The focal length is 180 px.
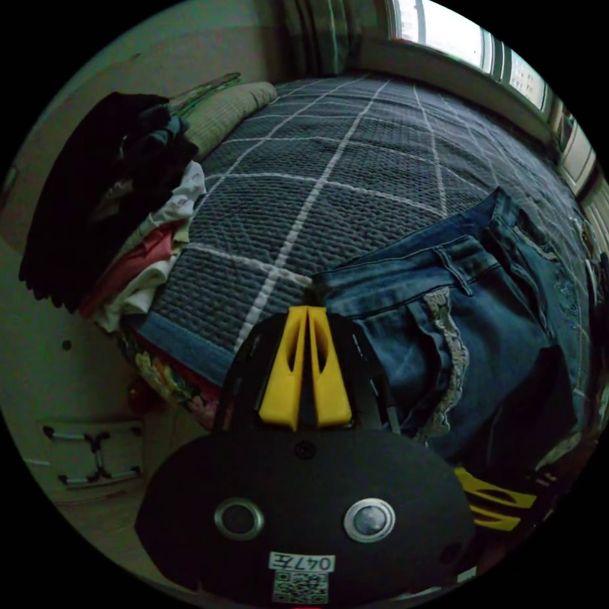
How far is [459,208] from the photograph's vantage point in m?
0.26

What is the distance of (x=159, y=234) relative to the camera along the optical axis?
240 millimetres

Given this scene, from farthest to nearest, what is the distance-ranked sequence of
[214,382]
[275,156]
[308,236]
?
1. [275,156]
2. [308,236]
3. [214,382]

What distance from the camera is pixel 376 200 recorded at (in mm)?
274

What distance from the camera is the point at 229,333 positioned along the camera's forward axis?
0.22 m

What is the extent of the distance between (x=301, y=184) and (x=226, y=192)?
158mm

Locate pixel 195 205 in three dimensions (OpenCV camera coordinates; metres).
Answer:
(-0.236, -0.213, 0.327)

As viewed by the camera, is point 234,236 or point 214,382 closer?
point 214,382

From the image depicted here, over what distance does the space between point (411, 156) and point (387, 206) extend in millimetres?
227

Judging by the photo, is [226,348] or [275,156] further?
[275,156]

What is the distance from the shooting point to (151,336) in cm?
24.2

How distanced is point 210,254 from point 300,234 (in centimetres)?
14.9

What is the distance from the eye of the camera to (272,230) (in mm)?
271

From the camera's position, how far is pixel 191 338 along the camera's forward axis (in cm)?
23.1

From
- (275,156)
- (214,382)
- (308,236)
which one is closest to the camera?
(214,382)

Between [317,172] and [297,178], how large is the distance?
0.144 ft

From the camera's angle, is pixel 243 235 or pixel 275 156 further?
pixel 275 156

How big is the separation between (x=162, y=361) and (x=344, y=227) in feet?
1.17

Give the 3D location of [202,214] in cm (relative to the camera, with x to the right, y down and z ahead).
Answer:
(-20.5, -18.0, 31.3)

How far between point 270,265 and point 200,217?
210mm

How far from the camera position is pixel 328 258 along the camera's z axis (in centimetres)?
24.5

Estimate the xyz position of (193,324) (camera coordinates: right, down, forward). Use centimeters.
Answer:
(-16.0, 2.8, 23.8)

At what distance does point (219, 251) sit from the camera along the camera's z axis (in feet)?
0.89
